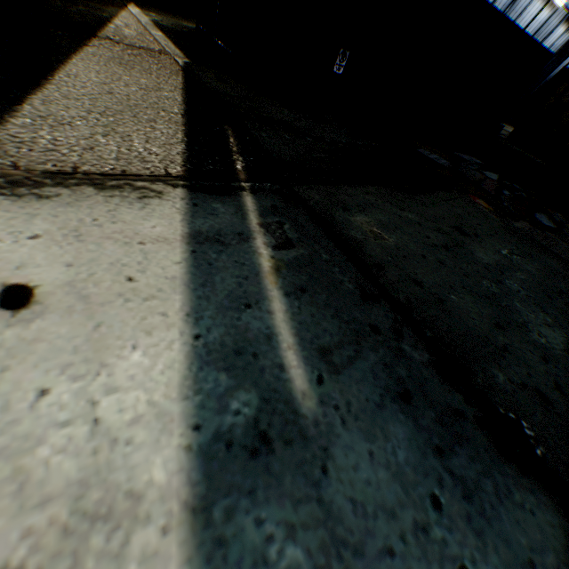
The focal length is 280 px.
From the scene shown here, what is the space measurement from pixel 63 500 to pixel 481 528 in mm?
1686

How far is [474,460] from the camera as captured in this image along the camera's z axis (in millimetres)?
1491

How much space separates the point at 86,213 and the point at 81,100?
200 cm

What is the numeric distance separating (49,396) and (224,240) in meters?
1.34

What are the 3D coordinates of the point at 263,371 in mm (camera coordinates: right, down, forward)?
(-108, 450, 1476)

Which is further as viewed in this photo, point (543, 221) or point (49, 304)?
point (543, 221)

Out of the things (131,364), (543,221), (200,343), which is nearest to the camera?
(131,364)

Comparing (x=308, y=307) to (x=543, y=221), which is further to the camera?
(x=543, y=221)

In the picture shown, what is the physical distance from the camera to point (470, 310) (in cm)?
247

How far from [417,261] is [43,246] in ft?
9.52

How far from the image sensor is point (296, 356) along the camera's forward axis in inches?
63.1

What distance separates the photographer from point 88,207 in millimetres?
1907

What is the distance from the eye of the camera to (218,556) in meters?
0.96

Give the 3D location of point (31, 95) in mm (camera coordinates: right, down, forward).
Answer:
(-2408, -1799, 2709)

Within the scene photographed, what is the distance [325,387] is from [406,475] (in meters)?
0.53

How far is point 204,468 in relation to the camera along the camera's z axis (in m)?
1.11

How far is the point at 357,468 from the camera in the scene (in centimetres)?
129

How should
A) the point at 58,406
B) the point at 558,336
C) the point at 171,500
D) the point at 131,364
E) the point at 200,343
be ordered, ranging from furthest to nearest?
the point at 558,336 > the point at 200,343 > the point at 131,364 > the point at 58,406 > the point at 171,500

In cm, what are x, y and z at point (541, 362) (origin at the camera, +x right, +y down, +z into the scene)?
(205, 62, 227)

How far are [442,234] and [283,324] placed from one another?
8.90 ft

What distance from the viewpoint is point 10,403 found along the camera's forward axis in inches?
42.0

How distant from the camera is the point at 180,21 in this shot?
8.42 meters

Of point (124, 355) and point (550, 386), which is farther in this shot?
point (550, 386)
